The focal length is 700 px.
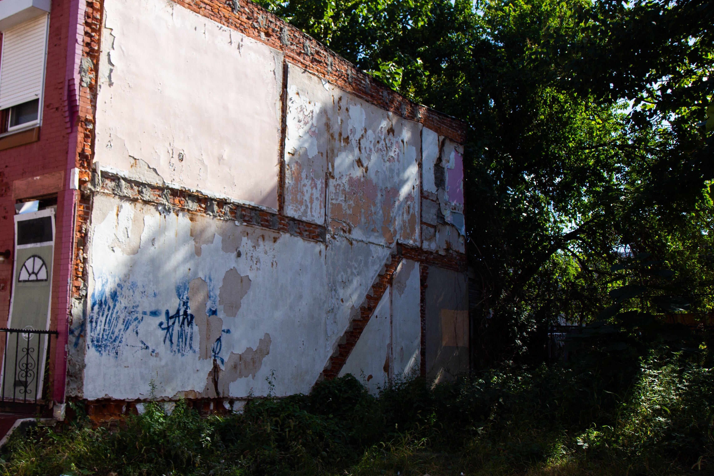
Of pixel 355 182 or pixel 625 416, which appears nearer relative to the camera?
pixel 625 416

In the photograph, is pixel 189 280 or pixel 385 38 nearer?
pixel 189 280

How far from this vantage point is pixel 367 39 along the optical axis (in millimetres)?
20006

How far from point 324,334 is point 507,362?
3.58 metres

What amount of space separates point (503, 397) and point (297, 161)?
17.2 feet

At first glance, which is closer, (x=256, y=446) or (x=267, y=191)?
(x=256, y=446)

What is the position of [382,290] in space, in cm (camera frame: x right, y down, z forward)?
(49, 105, 1401)

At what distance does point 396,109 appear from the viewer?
49.4 ft

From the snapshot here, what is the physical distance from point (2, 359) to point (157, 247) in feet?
8.19

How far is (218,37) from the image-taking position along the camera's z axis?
10894mm

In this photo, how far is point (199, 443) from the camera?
8365mm

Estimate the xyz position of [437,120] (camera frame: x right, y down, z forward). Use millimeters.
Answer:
(1851, -2733, 16353)

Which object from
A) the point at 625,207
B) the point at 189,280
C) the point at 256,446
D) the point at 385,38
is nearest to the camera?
the point at 256,446

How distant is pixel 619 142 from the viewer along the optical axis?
18025mm

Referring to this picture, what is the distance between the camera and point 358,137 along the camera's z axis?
13.8 m

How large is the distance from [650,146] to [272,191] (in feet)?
33.3

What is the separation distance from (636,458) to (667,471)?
49cm

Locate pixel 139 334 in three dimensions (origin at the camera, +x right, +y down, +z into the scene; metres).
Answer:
(-2.89, 1.29, 9.12)

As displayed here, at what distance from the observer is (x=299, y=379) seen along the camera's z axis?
1183cm

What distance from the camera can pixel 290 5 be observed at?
2039cm

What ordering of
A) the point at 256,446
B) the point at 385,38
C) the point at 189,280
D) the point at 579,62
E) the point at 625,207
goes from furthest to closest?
the point at 385,38
the point at 625,207
the point at 579,62
the point at 189,280
the point at 256,446

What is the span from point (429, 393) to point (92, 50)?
7113 millimetres

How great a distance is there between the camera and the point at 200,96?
413 inches
